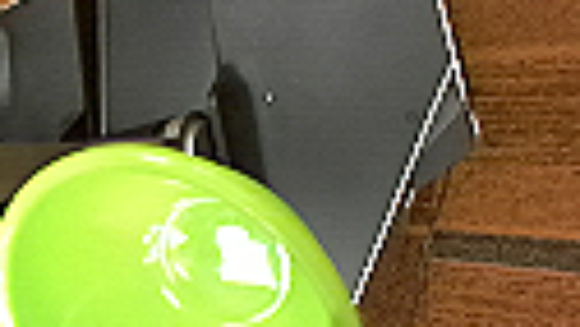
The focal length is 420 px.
Question: So how far away from us is the green bowl at pixel x=172, y=264 in this picture?
Answer: 0.161 m.

Question: How far back from the lens is the point at x=338, y=66?
Answer: 0.413 m.

Question: depth of the point at x=158, y=16
Answer: 0.522 m.

Question: need distance the point at x=319, y=131 to the green bowl at pixel x=172, y=264
Answer: 0.273 m.

